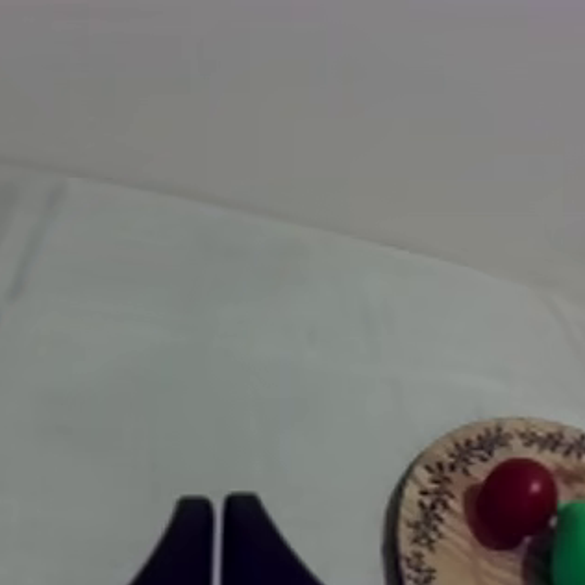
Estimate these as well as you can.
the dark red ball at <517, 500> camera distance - 0.38 metres
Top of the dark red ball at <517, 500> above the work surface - 0.05 metres
